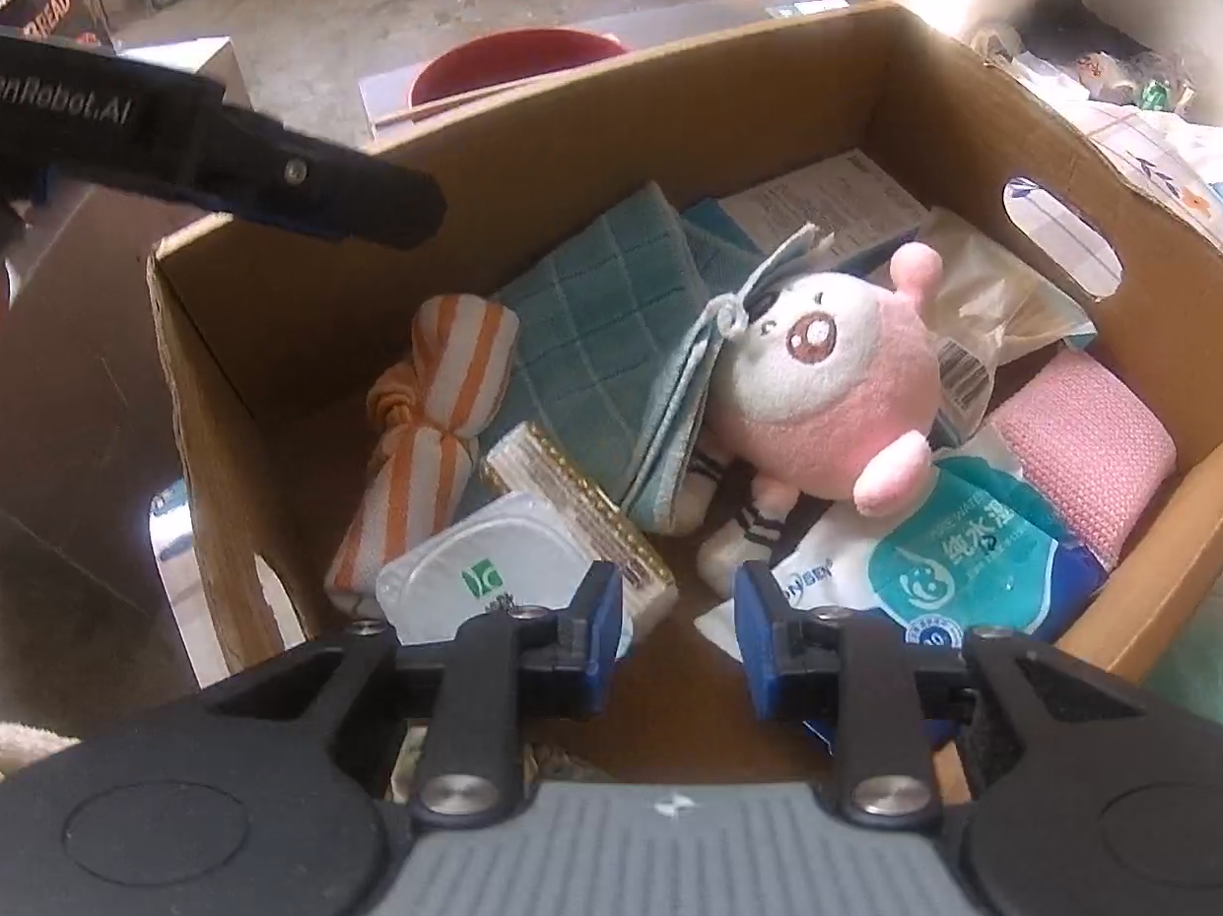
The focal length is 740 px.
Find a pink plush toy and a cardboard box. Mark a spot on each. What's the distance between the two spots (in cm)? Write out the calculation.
Pink plush toy: pixel (825, 390), depth ≈ 25.1 cm
Cardboard box: pixel (278, 328), depth ≈ 26.5 cm
Difference in the image plane ≈ 21.2 cm
Depth difference = 26.5 - 25.1 = 1.4 cm
Straight-line distance = √(difference in the image plane² + depth difference²) = √(21.2² + 1.4²) = 21.2 cm
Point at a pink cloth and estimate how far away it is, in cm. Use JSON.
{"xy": [1088, 443], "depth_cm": 30.2}
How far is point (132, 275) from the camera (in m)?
0.619
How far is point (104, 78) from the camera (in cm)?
9.1
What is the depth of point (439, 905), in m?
0.043
